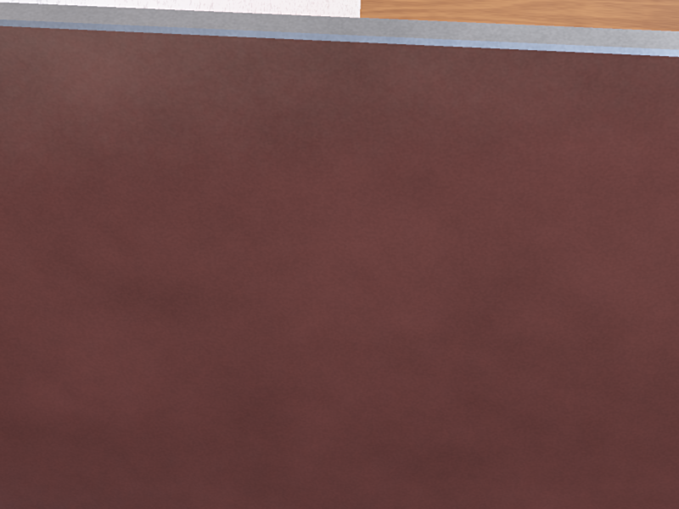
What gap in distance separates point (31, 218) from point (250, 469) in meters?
0.110

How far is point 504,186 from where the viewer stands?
364 mm

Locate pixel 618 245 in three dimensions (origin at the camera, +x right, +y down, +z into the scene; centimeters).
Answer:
(6.5, -0.2, 37.4)

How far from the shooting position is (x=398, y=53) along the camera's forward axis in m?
0.339

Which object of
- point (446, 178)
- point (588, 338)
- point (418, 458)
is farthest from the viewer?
point (418, 458)

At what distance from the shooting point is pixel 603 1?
2.775 meters

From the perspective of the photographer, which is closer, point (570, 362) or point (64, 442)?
point (570, 362)

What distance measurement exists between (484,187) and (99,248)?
3.88 inches

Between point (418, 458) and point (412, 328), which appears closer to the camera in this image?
point (412, 328)

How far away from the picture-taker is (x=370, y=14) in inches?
113.38

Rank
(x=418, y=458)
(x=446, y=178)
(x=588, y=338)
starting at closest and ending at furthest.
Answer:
(x=446, y=178), (x=588, y=338), (x=418, y=458)

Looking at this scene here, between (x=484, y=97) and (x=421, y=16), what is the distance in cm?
254.7

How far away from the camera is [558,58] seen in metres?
0.335

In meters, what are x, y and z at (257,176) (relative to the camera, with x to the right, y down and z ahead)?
(-0.019, -0.018, 0.371)

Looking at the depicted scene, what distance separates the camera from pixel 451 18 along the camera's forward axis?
2846mm

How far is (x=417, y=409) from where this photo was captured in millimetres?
428

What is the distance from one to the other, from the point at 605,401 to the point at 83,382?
14.1 centimetres

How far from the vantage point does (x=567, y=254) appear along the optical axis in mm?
378

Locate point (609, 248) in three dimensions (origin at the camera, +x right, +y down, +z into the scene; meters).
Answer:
(0.064, -0.001, 0.375)

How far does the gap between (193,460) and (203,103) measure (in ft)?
0.454

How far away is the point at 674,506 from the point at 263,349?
0.126 meters

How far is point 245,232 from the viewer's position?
1.264ft

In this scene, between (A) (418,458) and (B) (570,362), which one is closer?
(B) (570,362)
